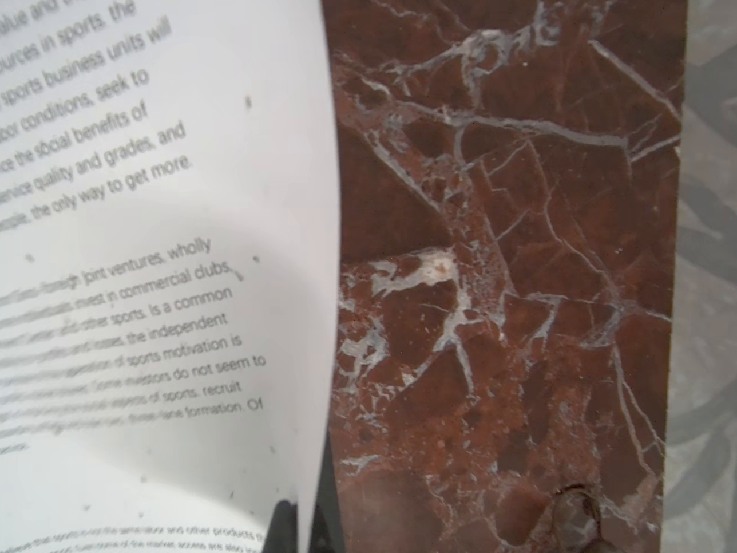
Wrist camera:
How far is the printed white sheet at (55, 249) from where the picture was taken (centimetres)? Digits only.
8.8

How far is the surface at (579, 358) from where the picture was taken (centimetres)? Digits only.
26.1

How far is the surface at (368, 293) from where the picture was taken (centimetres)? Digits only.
19.9

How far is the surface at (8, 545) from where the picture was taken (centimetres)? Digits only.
9.9

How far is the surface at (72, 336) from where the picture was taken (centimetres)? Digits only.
9.3

